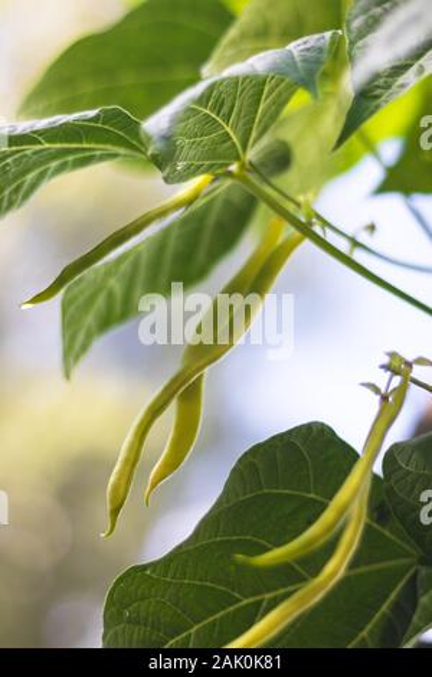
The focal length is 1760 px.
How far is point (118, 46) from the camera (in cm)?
80.8
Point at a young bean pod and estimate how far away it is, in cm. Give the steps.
Pixel: (199, 362)
Edges: (104, 535), (282, 226)
Size in pixels = √((282 − 104)² + (535 − 226)²) = 357 px
Actual size ≈ 11.3 cm
Depth = focal length × actual size ÷ size in pixels = 1760 × 11.3 ÷ 357 = 55.7 cm
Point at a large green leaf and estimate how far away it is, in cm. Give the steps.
Pixel: (257, 527)
Edges: (107, 608), (395, 525)
Size in pixels = √((395 − 107)² + (608 − 525)²) = 300 px
Actual size ≈ 10.4 cm
Depth = focal length × actual size ÷ size in pixels = 1760 × 10.4 ÷ 300 = 61.0 cm
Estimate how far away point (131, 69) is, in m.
0.809
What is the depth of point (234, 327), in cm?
57.2
